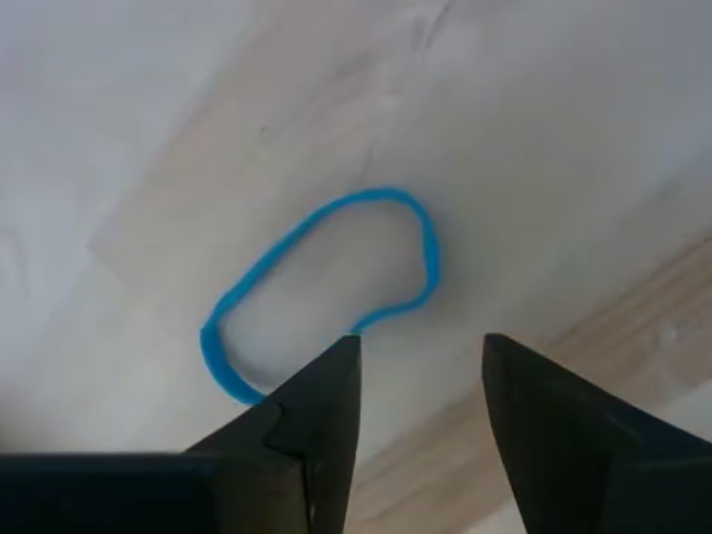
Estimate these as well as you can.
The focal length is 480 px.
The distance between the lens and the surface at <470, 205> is one hundred seven millimetres.
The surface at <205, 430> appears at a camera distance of one hundred forty-three millimetres.
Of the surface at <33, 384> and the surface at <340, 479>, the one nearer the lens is the surface at <340, 479>.
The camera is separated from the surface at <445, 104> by one hundred two millimetres.
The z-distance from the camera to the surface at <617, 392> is one hundred ten millimetres.
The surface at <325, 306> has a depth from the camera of one hundred twenty-two millimetres.
